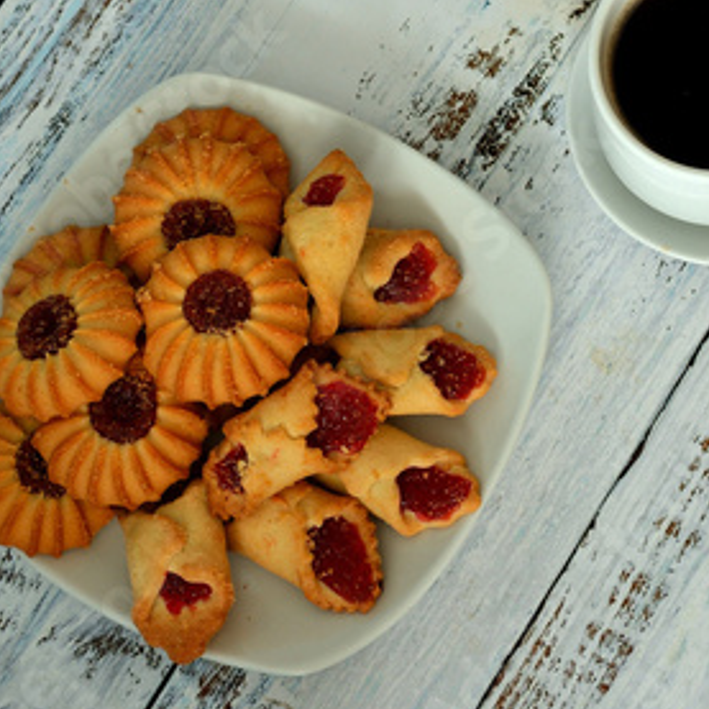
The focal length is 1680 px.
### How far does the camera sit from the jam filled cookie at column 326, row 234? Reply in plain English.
I'd estimate 62.9 cm.

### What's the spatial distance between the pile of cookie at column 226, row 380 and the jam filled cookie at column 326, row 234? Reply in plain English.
Somewhere around 6.6 cm.

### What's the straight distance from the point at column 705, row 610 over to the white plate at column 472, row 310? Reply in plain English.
Best guess: 15.5 cm.

